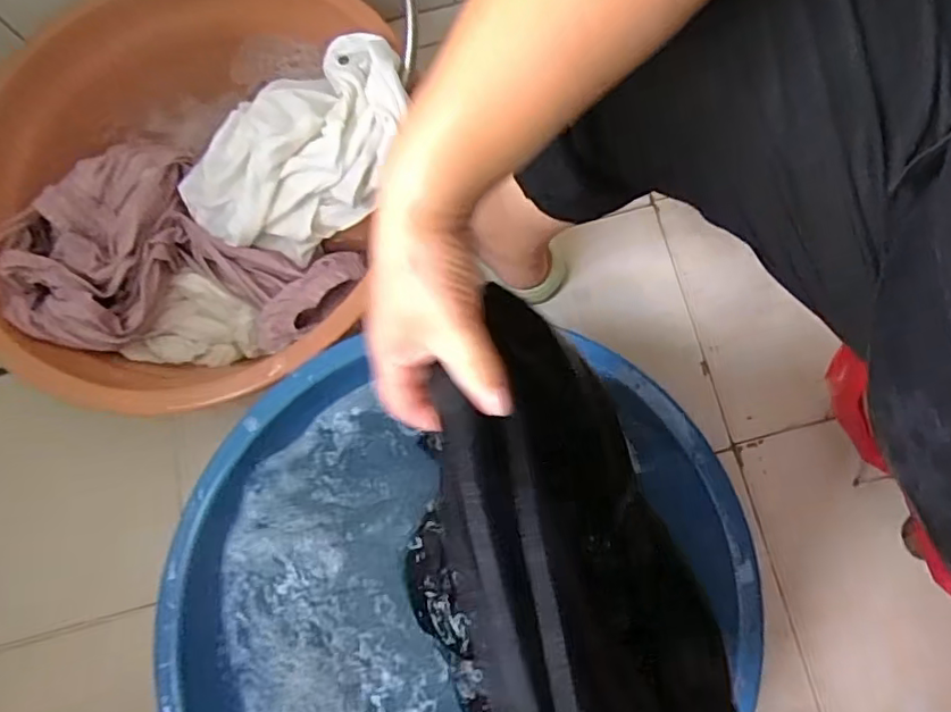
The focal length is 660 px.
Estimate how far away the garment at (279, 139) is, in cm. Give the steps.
Opposite edges: (189, 215), (399, 58)
Physical span ≈ 26.2 cm
Span in pixels = √((399 - 189)² + (215 - 58)²) = 262 px
Depth = focal length · physical span / span in pixels = 660 · 26.2 / 262 = 66.0 cm
